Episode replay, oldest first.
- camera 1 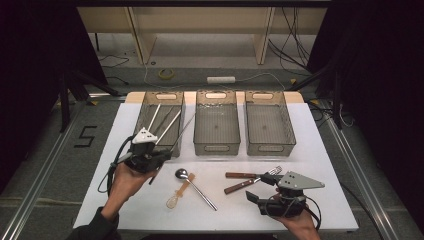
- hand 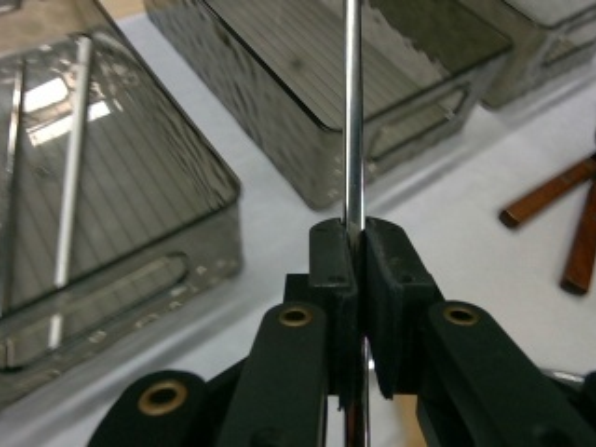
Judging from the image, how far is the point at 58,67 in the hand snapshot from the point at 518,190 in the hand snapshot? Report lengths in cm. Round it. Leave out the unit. 36
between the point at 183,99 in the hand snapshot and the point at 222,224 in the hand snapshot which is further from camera point at 183,99 in the hand snapshot
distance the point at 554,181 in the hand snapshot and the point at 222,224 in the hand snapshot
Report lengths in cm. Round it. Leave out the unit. 24
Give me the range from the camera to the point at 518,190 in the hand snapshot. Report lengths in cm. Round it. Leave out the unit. 29
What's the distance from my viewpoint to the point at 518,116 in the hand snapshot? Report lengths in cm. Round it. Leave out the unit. 33
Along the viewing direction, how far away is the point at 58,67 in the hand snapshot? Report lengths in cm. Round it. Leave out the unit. 32
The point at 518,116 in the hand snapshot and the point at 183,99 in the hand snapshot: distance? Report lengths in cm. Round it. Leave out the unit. 27
